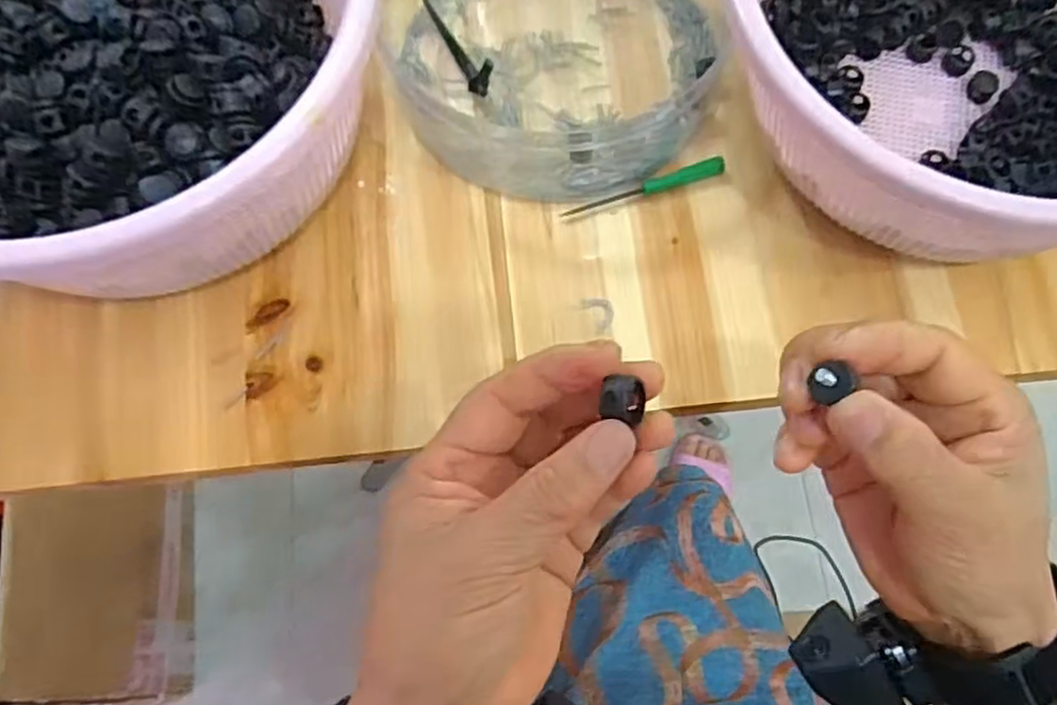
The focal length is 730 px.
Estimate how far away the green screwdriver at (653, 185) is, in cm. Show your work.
Edges: (560, 216), (726, 164)
Actual size across the view ≈ 10.0 cm
Size in pixels = √((726 - 560)² + (216 - 164)²) = 174 px
Depth = focal length · actual size / size in pixels = 730 · 10.0 / 174 = 42.0 cm
